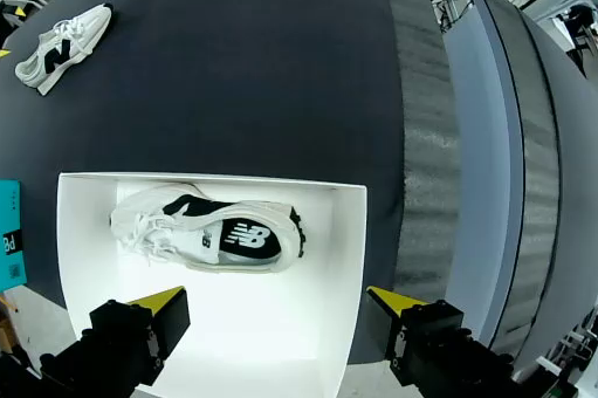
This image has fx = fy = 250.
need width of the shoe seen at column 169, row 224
roughly 0.089 meters
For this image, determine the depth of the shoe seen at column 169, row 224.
roughly 0.289 meters
